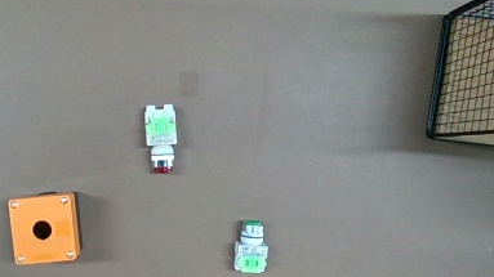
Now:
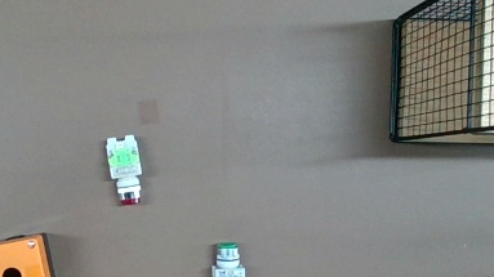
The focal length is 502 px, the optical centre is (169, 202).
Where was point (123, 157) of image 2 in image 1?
[160, 126]
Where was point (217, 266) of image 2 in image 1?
[241, 241]
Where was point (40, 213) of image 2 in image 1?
[74, 172]
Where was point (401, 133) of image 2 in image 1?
[438, 129]
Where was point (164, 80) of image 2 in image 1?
[208, 54]
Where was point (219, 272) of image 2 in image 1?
[242, 248]
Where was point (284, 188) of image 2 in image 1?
[315, 173]
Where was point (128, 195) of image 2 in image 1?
[161, 163]
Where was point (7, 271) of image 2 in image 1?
[38, 223]
